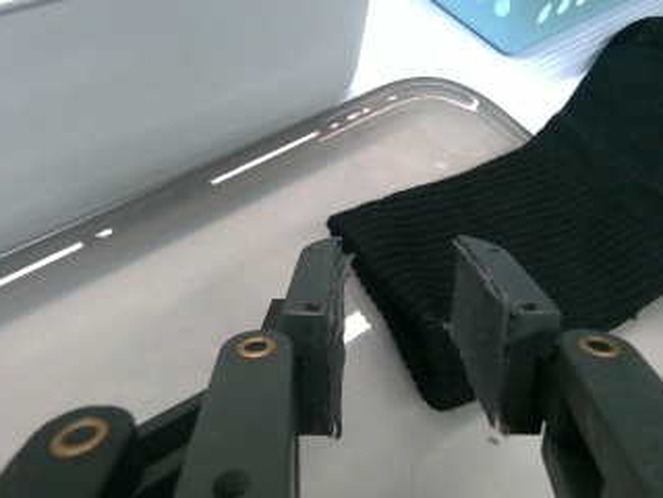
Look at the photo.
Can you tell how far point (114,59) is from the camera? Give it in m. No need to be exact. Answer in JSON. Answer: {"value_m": 0.12}
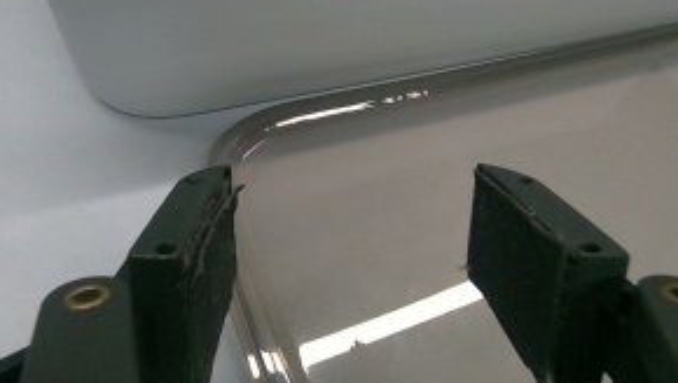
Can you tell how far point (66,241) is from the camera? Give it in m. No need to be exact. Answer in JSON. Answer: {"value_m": 0.14}
